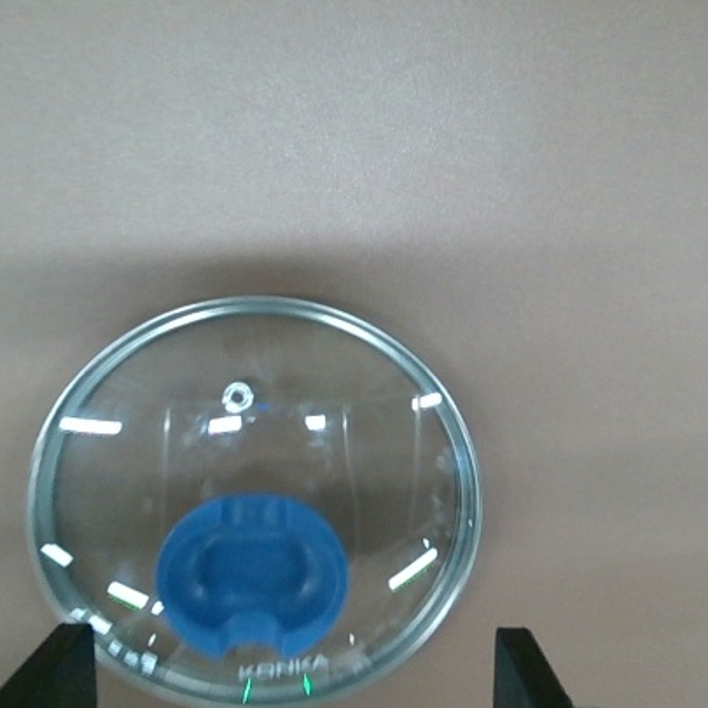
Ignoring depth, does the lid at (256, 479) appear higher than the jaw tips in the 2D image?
Yes.
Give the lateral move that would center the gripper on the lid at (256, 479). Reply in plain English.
Taken left-right from the claw, the lid at (256, 479) is located 23 mm left.
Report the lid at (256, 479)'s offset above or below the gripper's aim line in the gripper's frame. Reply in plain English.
From the hand camera's perspective, the lid at (256, 479) is offset from the gripper centerline by 16 mm up.
